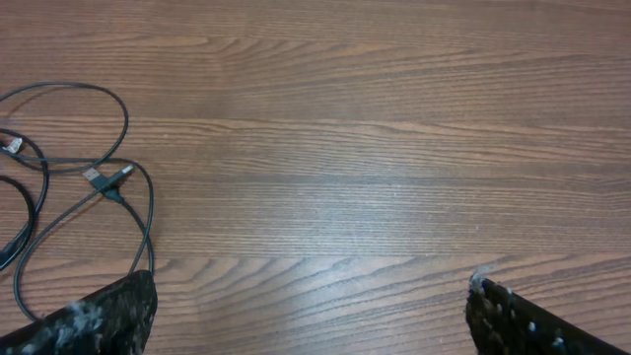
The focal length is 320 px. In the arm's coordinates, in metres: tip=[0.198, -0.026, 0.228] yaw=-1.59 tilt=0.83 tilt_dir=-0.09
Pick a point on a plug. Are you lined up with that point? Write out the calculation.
Plug: pixel (104, 182)
Where the gripper would land if lowered straight down: (293, 298)
Gap right in the picture ≈ -0.202 m
Gap up in the picture ≈ 0.110 m
Picture right, in the arm's axes = (cos(yaw), sin(yaw)) = (cos(-1.59), sin(-1.59)) = (-0.019, -1.000)
Picture up, in the arm's axes = (-sin(yaw), cos(yaw)) = (1.000, -0.019)
Move = gap right × picture right + gap up × picture up = -0.202 × (-0.019, -1.000) + 0.110 × (1.000, -0.019) = (0.114, 0.200) m
Goal = tip + move = (0.198, -0.026) + (0.114, 0.200) = (0.312, 0.174) m
Length of the move = √(0.114² + 0.200²) = 0.230 m
Lined up (within 0.02 m)? 0.230 ≥ 0.02, so no
